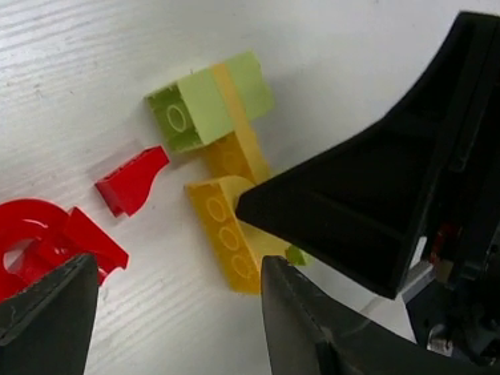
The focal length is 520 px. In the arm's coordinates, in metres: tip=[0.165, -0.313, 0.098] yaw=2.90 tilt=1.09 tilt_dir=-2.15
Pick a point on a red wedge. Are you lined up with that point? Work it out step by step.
Red wedge: at (132, 181)
Spot straight below the gripper: (75, 265)
Offset right in the image ~ 0.020 m
Offset up in the image ~ 0.037 m
Image right, in the arm's axes = (cos(yaw), sin(yaw)) = (cos(2.90), sin(2.90)) = (-0.971, 0.239)
Image up, in the arm's axes = (-sin(yaw), cos(yaw)) = (-0.239, -0.971)
Move = offset right * image right + offset up * image up = 0.020 * (-0.971, 0.239) + 0.037 * (-0.239, -0.971) = (-0.028, -0.031) m
New position = tip + move = (0.165, -0.313) + (-0.028, -0.031) = (0.137, -0.344) m
Distance to move = sqrt((-0.028)**2 + (-0.031)**2) = 0.042 m
Lined up (within 0.02 m)? 0.042 >= 0.02, so no
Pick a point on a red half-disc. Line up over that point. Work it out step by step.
Red half-disc: at (17, 254)
Spot straight below the gripper: (75, 265)
Offset right in the image ~ -0.026 m
Offset up in the image ~ 0.004 m
Image right, in the arm's axes = (cos(yaw), sin(yaw)) = (cos(2.90), sin(2.90)) = (-0.971, 0.239)
Image up, in the arm's axes = (-sin(yaw), cos(yaw)) = (-0.239, -0.971)
Move = offset right * image right + offset up * image up = -0.026 * (-0.971, 0.239) + 0.004 * (-0.239, -0.971) = (0.024, -0.010) m
New position = tip + move = (0.165, -0.313) + (0.024, -0.010) = (0.189, -0.323) m
Distance to move = sqrt(0.024**2 + (-0.010)**2) = 0.026 m
Lined up to begin with (within 0.02 m)? 0.026 >= 0.02, so no
